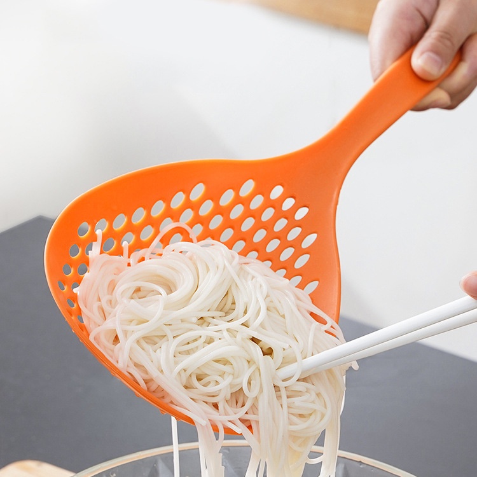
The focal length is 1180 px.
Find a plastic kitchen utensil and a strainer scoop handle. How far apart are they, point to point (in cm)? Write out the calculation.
Plastic kitchen utensil: pixel (233, 207), depth ≈ 65.2 cm
Strainer scoop handle: pixel (374, 114), depth ≈ 66.5 cm
Offset across the image ≈ 9.6 cm
Depth offset = 66.5 − 65.2 = 1.3 cm
Total distance = √(offset across the image² + depth offset²) = √(9.6² + 1.3²) = 9.7 cm
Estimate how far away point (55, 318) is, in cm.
85.0
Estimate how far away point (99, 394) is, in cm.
77.5
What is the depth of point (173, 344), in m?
0.606
